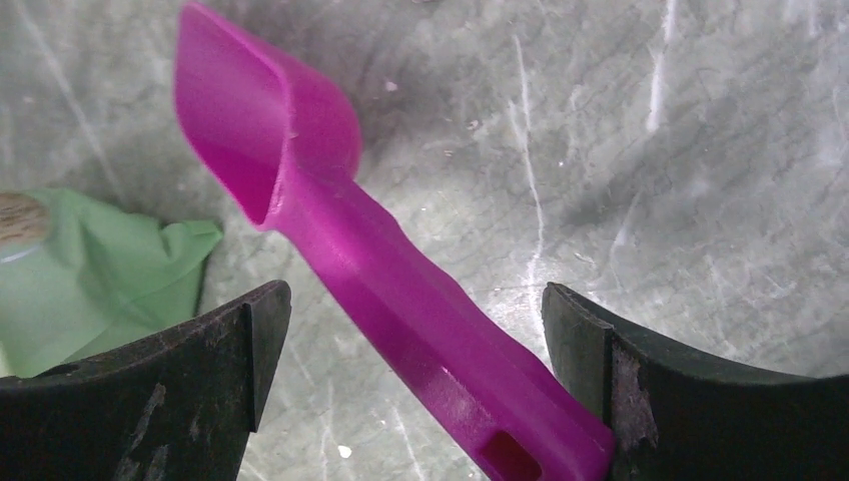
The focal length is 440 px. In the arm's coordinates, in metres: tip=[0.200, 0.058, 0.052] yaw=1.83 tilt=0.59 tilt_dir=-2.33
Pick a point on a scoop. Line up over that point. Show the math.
Scoop: at (266, 117)
Spot straight below the gripper: (455, 243)
Gap right in the picture ~ -0.068 m
Gap up in the picture ~ 0.054 m
Picture right, in the arm's axes = (cos(yaw), sin(yaw)) = (cos(1.83), sin(1.83)) = (-0.256, 0.967)
Picture up, in the arm's axes = (-sin(yaw), cos(yaw)) = (-0.967, -0.256)
Move = gap right * picture right + gap up * picture up = -0.068 * (-0.256, 0.967) + 0.054 * (-0.967, -0.256) = (-0.035, -0.080) m
Target = tip + move = (0.200, 0.058) + (-0.035, -0.080) = (0.165, -0.022) m
Distance to move = sqrt((-0.035)**2 + (-0.080)**2) = 0.087 m
Lined up to begin with (within 0.02 m)? 0.087 >= 0.02, so no
